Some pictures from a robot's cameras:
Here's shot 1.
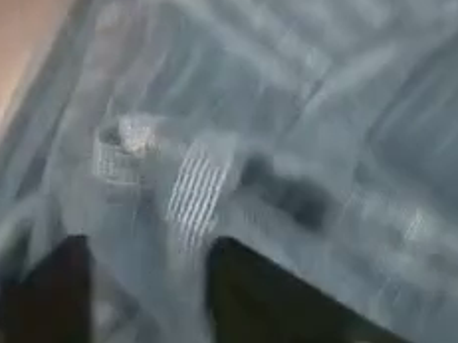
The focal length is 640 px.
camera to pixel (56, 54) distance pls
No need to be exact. 28 centimeters
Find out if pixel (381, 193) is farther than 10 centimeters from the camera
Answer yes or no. yes
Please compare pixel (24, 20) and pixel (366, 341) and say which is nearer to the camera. pixel (366, 341)
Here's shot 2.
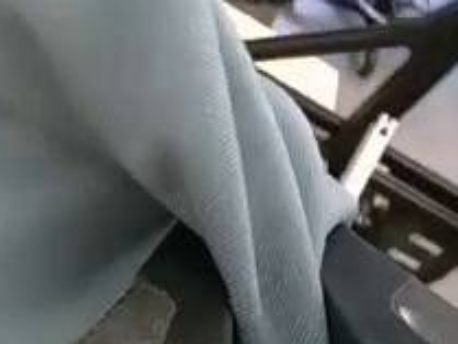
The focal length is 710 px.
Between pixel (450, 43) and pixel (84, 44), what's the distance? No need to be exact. 70 centimeters
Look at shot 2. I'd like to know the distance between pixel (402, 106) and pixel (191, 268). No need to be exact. 76 centimeters
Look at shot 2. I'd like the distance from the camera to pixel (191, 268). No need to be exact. 8 centimeters
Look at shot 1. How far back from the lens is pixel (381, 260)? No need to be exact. 27 centimeters
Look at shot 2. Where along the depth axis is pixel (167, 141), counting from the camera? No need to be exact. 8 centimeters
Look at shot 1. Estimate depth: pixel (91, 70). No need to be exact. 26 centimeters
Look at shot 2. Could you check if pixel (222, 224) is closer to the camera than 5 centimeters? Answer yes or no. no
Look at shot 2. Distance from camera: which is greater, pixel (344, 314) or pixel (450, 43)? pixel (450, 43)
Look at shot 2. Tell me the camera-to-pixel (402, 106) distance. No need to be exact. 81 centimeters
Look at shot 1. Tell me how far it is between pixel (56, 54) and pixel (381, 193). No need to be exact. 15 centimeters
